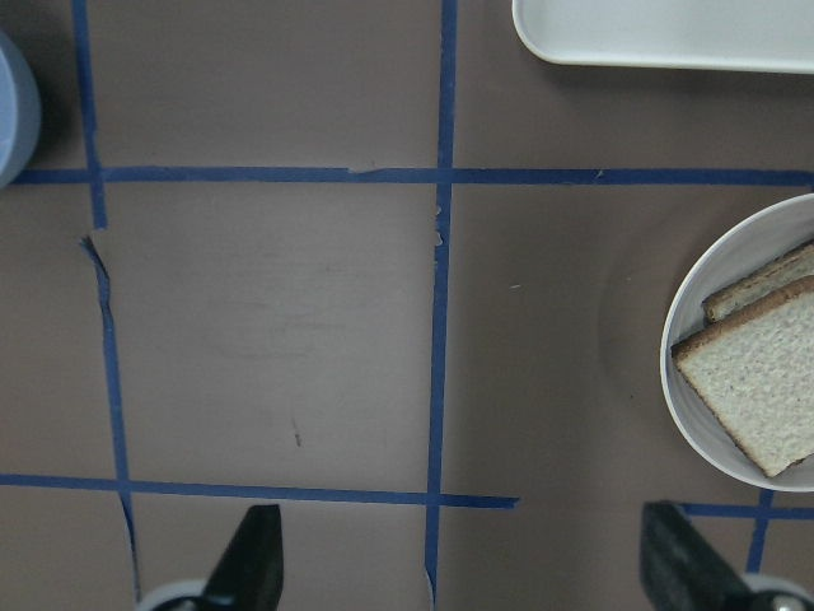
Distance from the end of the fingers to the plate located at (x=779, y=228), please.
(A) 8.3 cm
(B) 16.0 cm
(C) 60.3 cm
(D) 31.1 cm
D
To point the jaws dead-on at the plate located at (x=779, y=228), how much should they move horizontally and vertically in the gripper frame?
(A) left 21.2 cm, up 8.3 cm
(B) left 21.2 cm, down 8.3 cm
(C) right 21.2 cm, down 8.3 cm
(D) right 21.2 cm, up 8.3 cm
D
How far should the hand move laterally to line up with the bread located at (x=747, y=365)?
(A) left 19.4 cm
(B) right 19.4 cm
B
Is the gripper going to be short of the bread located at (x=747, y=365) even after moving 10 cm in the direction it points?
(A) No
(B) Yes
B
